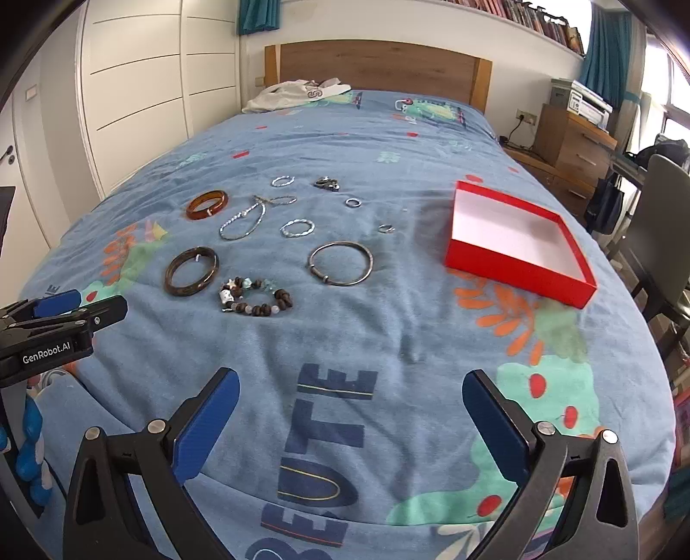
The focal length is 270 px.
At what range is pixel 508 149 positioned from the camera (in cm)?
125.7

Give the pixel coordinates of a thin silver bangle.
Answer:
[341,263]

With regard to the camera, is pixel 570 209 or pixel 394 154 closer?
pixel 394 154

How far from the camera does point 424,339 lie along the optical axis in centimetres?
22.6

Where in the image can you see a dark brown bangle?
(191, 272)

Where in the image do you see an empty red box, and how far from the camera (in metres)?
(518, 241), 0.341 metres

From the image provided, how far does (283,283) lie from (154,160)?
35.07 inches

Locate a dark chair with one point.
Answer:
(664, 216)

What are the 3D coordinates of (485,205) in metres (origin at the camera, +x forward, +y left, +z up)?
(0.389, -0.225, 0.148)

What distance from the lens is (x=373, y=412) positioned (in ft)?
0.597

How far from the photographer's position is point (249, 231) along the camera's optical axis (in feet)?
1.070

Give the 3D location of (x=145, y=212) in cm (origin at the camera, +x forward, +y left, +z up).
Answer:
(37.4, 39.0, 15.3)

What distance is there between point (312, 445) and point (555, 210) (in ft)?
2.183

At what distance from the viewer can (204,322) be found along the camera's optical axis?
0.228 m

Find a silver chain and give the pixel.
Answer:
[250, 218]

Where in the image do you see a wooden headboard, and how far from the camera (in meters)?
[380, 69], 1.282 meters

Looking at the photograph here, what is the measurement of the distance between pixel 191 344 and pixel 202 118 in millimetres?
1793

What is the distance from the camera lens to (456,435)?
0.167 metres

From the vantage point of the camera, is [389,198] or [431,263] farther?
[389,198]

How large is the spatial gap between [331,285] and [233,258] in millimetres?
128

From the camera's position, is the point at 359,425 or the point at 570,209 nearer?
the point at 359,425

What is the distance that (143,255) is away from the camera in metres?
0.293

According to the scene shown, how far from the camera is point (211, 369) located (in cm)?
19.5
